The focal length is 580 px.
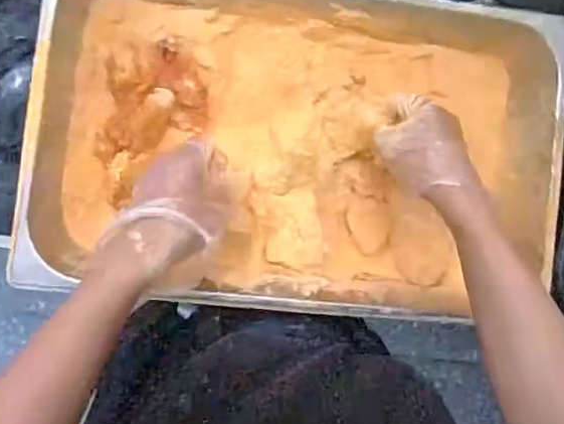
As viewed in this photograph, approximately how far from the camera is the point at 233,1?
582 millimetres

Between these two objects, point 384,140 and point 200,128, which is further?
point 200,128

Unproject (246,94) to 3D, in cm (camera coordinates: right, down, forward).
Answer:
(-4.0, -13.8, 65.9)

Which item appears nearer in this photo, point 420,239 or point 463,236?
point 463,236

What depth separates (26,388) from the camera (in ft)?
1.36

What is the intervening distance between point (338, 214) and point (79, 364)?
1.165 ft

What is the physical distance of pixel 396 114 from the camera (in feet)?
1.93

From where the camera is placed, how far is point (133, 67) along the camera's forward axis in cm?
64.0

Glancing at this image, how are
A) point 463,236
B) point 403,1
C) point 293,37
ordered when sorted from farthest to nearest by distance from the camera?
point 293,37 > point 403,1 > point 463,236

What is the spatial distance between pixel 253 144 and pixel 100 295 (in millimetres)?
277

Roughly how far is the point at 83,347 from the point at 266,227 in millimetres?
263

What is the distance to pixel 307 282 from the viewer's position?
63.3cm

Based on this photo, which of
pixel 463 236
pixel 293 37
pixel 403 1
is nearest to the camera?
pixel 463 236

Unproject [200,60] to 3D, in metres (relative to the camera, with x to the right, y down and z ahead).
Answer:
(-0.093, -0.175, 0.650)

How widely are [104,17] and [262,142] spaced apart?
220 millimetres

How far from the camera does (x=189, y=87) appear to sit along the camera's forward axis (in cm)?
62.8

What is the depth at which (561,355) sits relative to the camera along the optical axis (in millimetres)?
465

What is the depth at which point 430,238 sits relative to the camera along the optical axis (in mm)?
687

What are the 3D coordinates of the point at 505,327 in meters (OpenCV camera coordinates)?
(0.187, 0.094, 0.488)

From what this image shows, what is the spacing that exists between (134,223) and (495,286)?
0.31 metres

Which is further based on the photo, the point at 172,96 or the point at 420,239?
the point at 420,239

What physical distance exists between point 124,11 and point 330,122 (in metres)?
0.26

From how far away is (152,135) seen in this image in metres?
0.63
